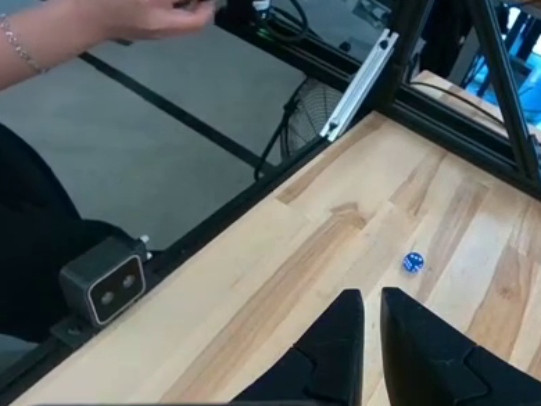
Input: Operator check: the small blue ball left or right of TCP?
Output: right
Input: If the end effector travels 70 cm straight along where it's pointed, does it stop short of the small blue ball? Reply YES or NO.
Output: NO
